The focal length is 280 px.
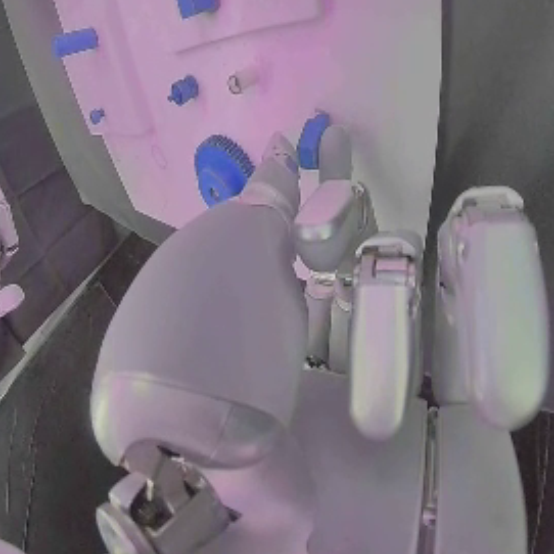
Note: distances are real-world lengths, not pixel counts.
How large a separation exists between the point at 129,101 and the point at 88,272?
3.865 feet

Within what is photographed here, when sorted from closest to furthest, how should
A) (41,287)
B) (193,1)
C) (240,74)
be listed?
(193,1), (240,74), (41,287)

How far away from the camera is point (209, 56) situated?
0.470 feet

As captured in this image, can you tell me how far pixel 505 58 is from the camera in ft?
0.234

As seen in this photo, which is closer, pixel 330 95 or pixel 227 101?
pixel 330 95

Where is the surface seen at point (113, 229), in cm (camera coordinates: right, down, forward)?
(-79.7, -15.6, 120.1)

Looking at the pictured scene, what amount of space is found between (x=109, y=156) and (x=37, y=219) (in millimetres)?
866

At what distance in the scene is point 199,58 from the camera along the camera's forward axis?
0.148 m

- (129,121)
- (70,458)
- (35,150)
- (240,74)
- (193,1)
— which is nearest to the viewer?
(193,1)

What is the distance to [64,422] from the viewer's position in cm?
65.7

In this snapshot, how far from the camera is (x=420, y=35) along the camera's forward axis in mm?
82

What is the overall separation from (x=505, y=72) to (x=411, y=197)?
0.068 m

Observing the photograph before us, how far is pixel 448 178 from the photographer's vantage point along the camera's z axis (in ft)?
0.387

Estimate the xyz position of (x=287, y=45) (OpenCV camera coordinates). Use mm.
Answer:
(5, -91, 116)

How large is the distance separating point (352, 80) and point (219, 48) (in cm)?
8.2

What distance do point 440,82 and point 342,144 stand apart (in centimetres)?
4.9

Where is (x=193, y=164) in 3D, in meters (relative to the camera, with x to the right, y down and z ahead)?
(-0.074, -0.077, 0.224)

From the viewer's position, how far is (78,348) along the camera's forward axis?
81.4 centimetres

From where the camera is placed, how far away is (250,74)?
0.438 feet

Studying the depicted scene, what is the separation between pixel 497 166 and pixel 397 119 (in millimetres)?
53

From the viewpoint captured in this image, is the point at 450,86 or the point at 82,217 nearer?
the point at 450,86

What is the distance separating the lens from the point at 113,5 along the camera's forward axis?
15.0 centimetres
